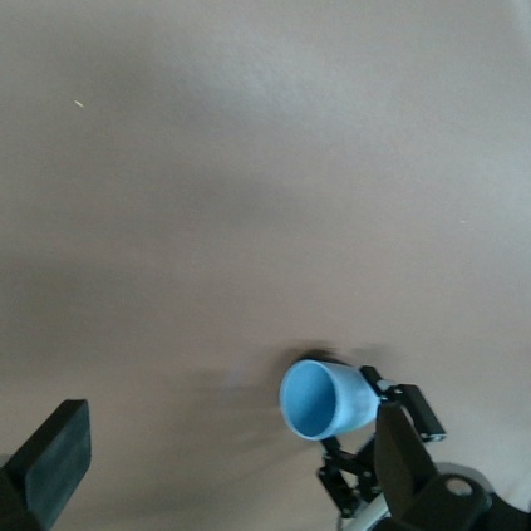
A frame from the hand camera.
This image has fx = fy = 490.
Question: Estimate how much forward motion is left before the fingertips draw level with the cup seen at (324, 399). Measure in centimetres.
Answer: Approx. 35.6 cm

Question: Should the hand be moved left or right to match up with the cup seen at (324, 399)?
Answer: Right

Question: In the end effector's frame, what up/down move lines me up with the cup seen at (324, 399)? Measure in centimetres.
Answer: Down by 13.6 cm

